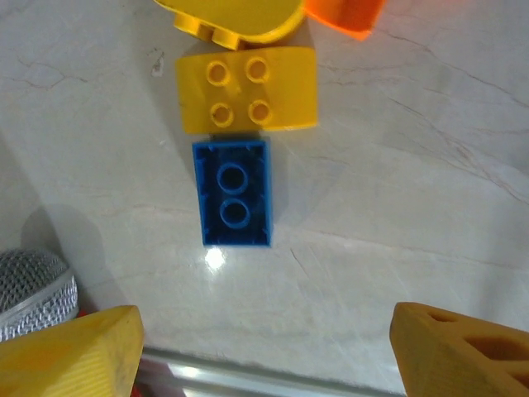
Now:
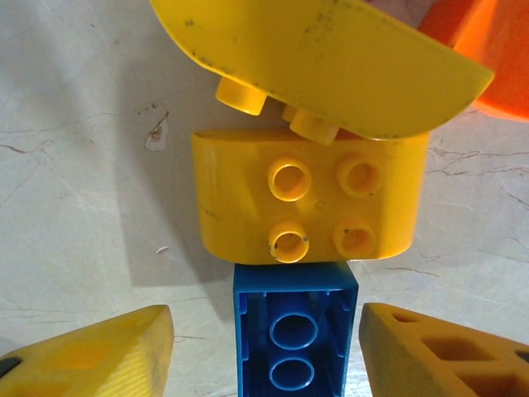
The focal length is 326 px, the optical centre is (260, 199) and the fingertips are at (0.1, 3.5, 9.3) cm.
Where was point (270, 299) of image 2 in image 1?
[216, 154]
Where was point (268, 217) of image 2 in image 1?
[210, 101]
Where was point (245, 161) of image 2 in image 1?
[195, 67]
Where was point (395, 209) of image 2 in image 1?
[286, 94]
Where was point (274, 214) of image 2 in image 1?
[213, 98]
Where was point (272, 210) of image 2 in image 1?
[212, 95]
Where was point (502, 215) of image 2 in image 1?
[387, 115]
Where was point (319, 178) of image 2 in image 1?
[235, 74]
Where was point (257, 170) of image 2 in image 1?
[202, 71]
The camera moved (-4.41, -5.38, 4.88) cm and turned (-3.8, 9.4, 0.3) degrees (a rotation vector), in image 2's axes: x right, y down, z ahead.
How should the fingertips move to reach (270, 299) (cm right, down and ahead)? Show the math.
In image 1: (216, 154)
Lens distortion: small
Corrected for the turn = (216, 154) rotated by (3.8, -9.4, -0.3) degrees = (159, 130)
Disparity in y = 130 − 299 = -169 px
Pixels from centre = 130 − 199 = -69 px
Depth = (focal length × move down − pixels from centre × move ahead) / disparity = (326 × (-5.38) − (-69) × 4.88) / (-169) = (-1753.88 − (-336.72)) / (-169) = -1417.16 / (-169) = 8.4 cm
Right of the camera = (x − centre x) × depth / focal length = (270 − 260) × 8.4 / 326 = 0.3 cm
Down from the camera = (y − centre y) × depth / focal length = (299 − 199) × 8.4 / 326 = 2.6 cm
Offset = (right, down, depth) − fingertips = (0.3, 2.6, 8.4) − (0.1, 3.5, 9.3) = (0.2, -0.9, -0.9) cm
Between the fingers? maybe
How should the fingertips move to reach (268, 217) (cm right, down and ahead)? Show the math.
In image 1: (210, 101)
Lens distortion: small
Corrected for the turn = (210, 101) rotated by (3.8, -9.4, -0.3) degrees = (151, 73)
Disparity in y = 73 − 217 = -144 px
Pixels from centre = 73 − 199 = -126 px
Depth = (focal length × move down − pixels from centre × move ahead) / disparity = (326 × (-5.38) − (-126) × 4.88) / (-144) = (-1753.88 − (-614.88)) / (-144) = -1139 / (-144) = 7.9 cm
Right of the camera = (x − centre x) × depth / focal length = (268 − 260) × 7.9 / 326 = 0.2 cm
Down from the camera = (y − centre y) × depth / focal length = (217 − 199) × 7.9 / 326 = 0.4 cm
Offset = (right, down, depth) − fingertips = (0.2, 0.4, 7.9) − (0.1, 3.5, 9.3) = (0.1, -3.1, -1.4) cm
Between the fingers? no
